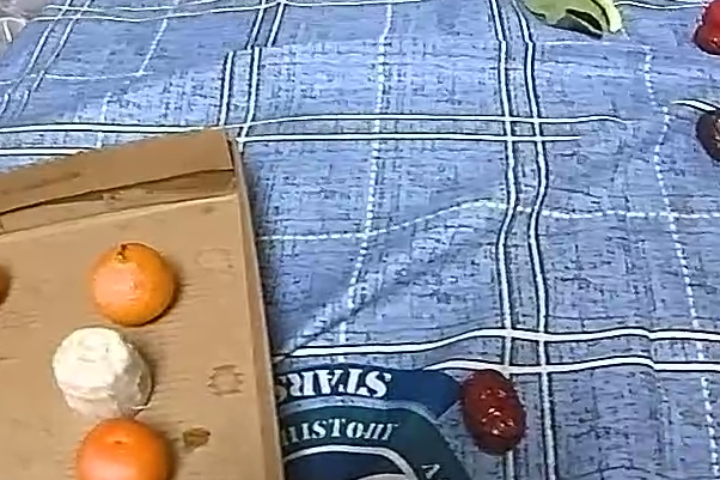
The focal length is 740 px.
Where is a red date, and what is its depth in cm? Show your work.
Pixel: (493, 412)
Opposite edges: (479, 370), (506, 452)
Size in pixels = √((506 − 479)² + (452 − 370)²) = 86 px
Actual size ≈ 3.2 cm
Depth = focal length × actual size / size in pixels = 740 × 3.2 / 86 = 27.5 cm
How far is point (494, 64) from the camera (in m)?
0.386
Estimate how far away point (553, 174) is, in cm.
33.6
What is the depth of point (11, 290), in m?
0.348
